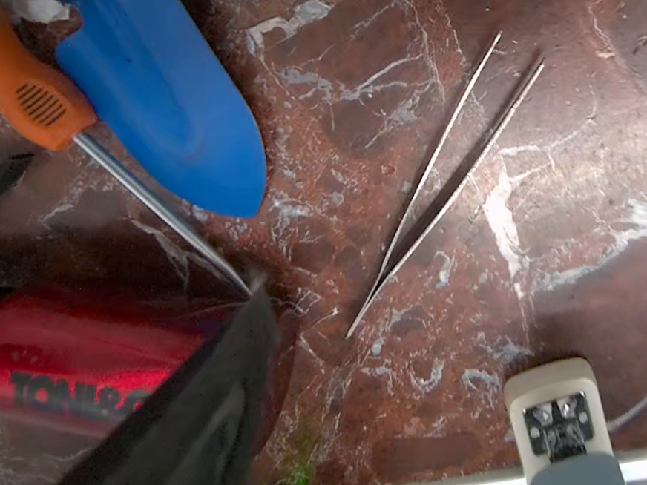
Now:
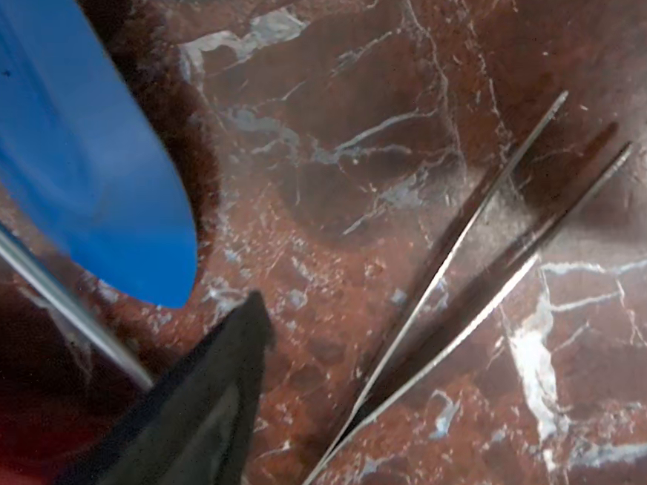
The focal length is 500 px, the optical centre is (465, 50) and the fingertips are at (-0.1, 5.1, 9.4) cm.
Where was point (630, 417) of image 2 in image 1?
[568, 250]
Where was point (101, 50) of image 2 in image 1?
[200, 36]
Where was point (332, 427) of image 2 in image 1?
[366, 291]
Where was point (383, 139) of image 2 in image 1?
[388, 78]
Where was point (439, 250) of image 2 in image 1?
[430, 150]
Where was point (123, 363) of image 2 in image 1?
[213, 265]
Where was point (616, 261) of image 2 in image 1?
[547, 141]
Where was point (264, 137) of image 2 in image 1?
[307, 87]
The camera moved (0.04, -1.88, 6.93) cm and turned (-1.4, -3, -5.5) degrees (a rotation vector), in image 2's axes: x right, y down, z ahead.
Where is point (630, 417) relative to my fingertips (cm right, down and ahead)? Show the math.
In image 1: (568, 250)
Lens distortion: small
With the camera's turn undone = (568, 250) rotated by (1.4, 3, 5.5) degrees = (575, 248)
Shift in y = 248 − 417 = -169 px
Pixels from centre = 248 − 50 = 198 px
Depth = (focal length × move down − pixels from centre × move ahead) ÷ shift = (500 × (-1.88) − 198 × 6.93) ÷ (-169) = (-940 − 1372.14) ÷ (-169) = -2312.14 ÷ (-169) = 13.7 cm
Right of the camera ≈ 4.5 cm
Down from the camera ≈ 9.4 cm
From the fingertips = (right, down, depth) − fingertips = (4.5, 9.4, 13.7) − (-0.1, 5.1, 9.4) = (4.6, 4.3, 4.3) cm
Would the fingertips close on that exact spot? no
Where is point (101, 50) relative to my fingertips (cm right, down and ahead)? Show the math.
In image 1: (200, 36)
Lens distortion: small
With the camera's turn undone = (200, 36) rotated by (1.4, 3, 5.5) degrees = (235, 1)
Shift in x = 235 − 101 = 134 px
Pixels from centre = 235 − 465 = -230 px
Depth = (focal length × move right − pixels from centre × move ahead) ÷ shift = (500 × 0.04 − (-230) × 6.93) ÷ 134 = (20 − (-1593.9)) ÷ 134 = 1613.9 ÷ 134 = 12.0 cm
Right of the camera = (x − centre x) × depth ÷ focal length = (101 − 465) × 12.0 ÷ 500 = -8.7 cm
Down from the camera = (y − centre y) × depth ÷ focal length = (50 − 50) × 12.0 ÷ 500 = 0.0 cm
From the fingertips = (right, down, depth) − fingertips = (-8.7, 0.0, 12.0) − (-0.1, 5.1, 9.4) = (-8.6, -5.1, 2.6) cm
Would the fingertips close on that exact spot? no
